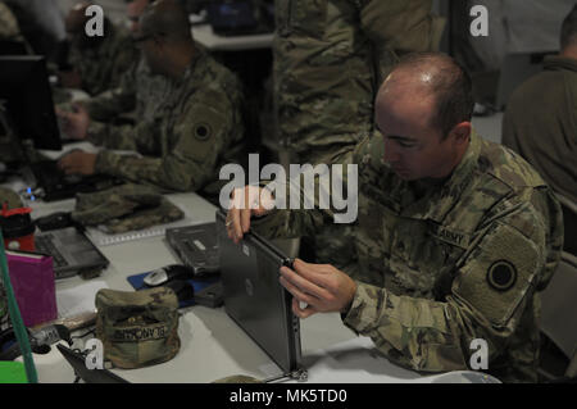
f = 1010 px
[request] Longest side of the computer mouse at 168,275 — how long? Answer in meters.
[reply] 0.11
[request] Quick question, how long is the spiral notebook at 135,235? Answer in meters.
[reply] 0.27
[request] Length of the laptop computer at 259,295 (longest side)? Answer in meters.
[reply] 0.34
